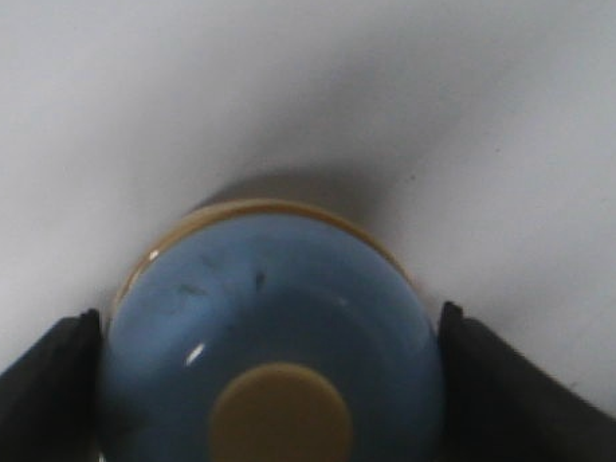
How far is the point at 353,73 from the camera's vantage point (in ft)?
0.478

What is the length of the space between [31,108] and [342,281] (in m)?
0.085

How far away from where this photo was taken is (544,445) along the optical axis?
0.269 feet

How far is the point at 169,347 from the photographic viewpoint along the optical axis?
0.303 ft

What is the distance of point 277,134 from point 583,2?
7.5cm

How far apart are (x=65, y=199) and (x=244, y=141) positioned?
41 mm

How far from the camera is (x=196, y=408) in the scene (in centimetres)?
9.1

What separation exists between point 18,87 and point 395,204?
86 millimetres

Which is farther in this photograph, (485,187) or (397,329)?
(485,187)

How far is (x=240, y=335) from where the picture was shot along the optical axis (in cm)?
9.2

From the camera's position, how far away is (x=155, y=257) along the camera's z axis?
0.108m

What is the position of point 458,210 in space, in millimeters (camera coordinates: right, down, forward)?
(33, -5, 147)

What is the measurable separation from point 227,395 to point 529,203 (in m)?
0.088

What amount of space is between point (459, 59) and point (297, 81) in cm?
3.6

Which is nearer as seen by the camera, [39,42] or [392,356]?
[392,356]

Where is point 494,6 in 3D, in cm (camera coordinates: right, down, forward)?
(4.1, -5.0, 14.9)

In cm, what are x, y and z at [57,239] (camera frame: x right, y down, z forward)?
(-5.4, 0.2, 13.9)

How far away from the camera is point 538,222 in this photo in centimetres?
14.9

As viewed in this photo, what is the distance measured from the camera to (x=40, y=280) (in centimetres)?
13.9

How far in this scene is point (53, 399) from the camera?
91 millimetres

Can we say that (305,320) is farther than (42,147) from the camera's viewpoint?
No
